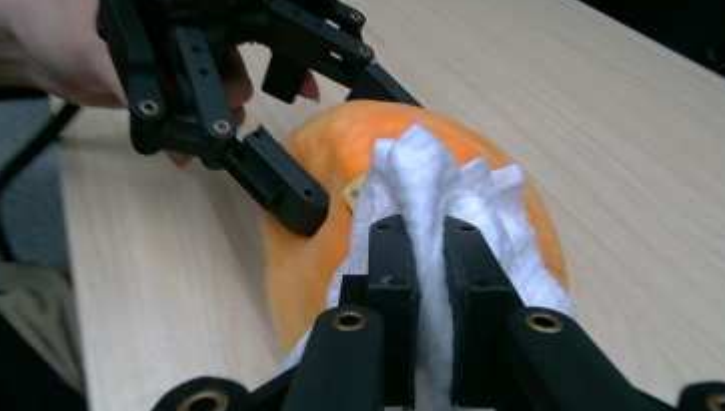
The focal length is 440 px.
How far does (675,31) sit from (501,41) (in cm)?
122.8

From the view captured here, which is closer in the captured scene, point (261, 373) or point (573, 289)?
point (261, 373)

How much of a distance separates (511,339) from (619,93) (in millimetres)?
428

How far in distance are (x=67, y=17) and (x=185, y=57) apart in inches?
2.65

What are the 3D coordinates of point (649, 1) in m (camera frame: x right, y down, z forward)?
(0.870, -0.618, 1.299)

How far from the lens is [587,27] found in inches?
20.12

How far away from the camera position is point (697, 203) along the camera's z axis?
0.998ft

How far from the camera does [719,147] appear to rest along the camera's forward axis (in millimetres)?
356

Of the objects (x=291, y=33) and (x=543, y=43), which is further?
(x=543, y=43)

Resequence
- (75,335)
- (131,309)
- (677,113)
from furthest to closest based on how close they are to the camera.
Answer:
1. (677,113)
2. (75,335)
3. (131,309)

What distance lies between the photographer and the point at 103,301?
21.8 centimetres

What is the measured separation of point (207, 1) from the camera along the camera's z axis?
0.561ft

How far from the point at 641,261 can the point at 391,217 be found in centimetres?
23.4

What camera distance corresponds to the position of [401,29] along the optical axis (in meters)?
0.462

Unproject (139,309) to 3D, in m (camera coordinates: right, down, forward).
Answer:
(-0.110, 0.052, 0.217)

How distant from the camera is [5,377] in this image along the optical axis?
263 millimetres

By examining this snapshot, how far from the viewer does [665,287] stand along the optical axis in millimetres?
250

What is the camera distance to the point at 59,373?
27.8 centimetres

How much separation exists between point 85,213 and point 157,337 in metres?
0.100

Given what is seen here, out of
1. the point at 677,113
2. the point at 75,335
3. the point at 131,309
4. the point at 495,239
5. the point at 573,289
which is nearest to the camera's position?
the point at 495,239

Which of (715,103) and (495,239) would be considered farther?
(715,103)

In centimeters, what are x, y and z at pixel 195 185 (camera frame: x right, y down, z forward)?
(-10.6, -1.3, 27.9)

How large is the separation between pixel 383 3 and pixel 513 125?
0.245 m
